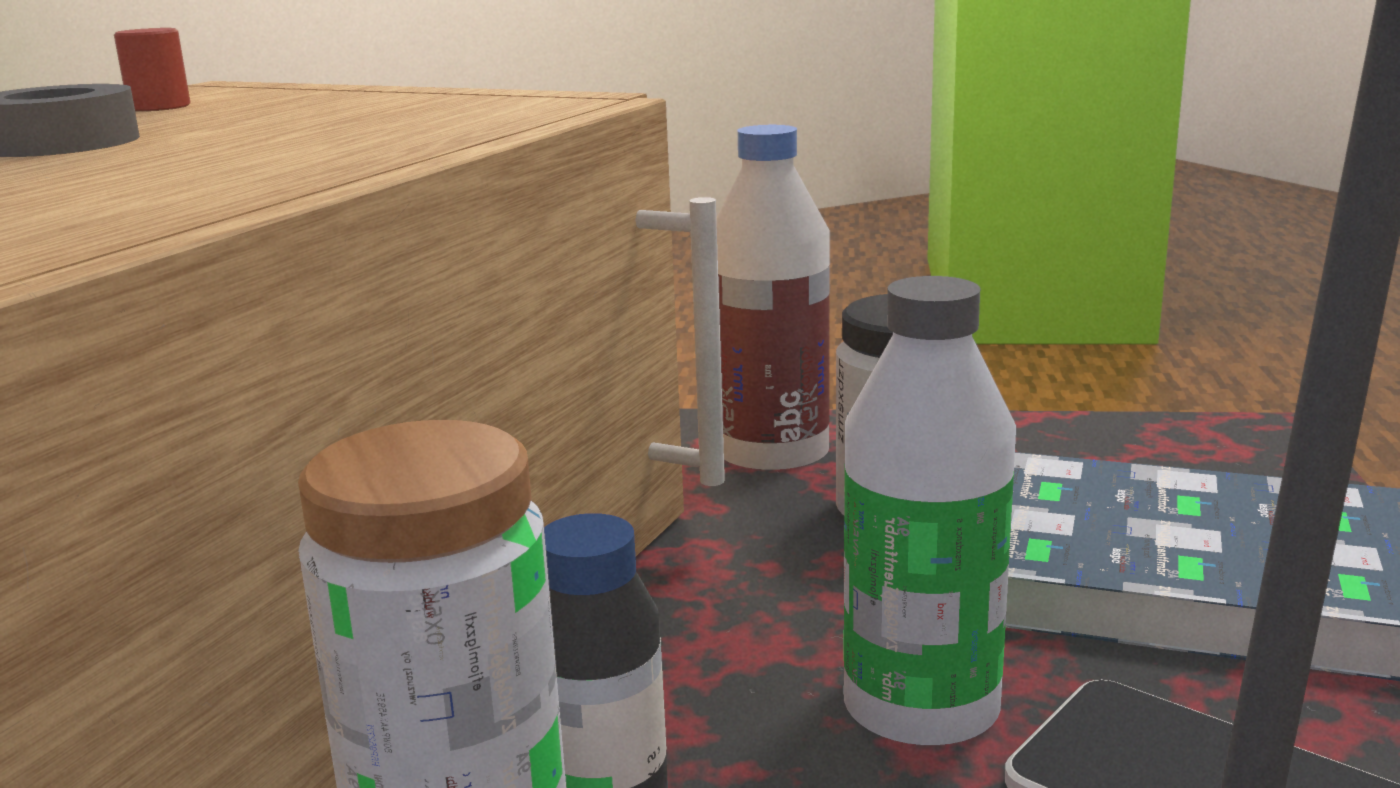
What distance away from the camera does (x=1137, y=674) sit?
48.9 centimetres

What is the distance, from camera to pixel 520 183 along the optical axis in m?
0.465

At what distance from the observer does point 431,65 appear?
138.15 inches

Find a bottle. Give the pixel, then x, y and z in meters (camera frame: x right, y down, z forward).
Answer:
[773, 308], at (0.037, -0.043, 0.648)

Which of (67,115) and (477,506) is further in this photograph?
(67,115)

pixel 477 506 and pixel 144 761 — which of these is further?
pixel 144 761

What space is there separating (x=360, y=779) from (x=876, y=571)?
19.0 cm

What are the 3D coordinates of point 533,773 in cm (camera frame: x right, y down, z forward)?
(-4.2, 9.7, 32.9)

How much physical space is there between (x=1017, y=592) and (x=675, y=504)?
17.4 cm

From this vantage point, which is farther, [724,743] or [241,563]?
[724,743]

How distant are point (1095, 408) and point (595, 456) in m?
2.076

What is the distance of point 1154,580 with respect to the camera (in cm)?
50.9

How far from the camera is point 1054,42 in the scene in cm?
259.1

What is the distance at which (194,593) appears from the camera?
34.8 centimetres

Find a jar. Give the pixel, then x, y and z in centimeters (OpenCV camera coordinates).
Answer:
[431, 609], at (-6.2, 5.0, 29.8)

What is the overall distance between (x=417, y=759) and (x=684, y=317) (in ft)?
9.186

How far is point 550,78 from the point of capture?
365.8 centimetres

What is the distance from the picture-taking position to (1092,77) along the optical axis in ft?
8.552

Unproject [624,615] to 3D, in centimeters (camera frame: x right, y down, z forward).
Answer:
(-2.3, 6.8, 39.7)
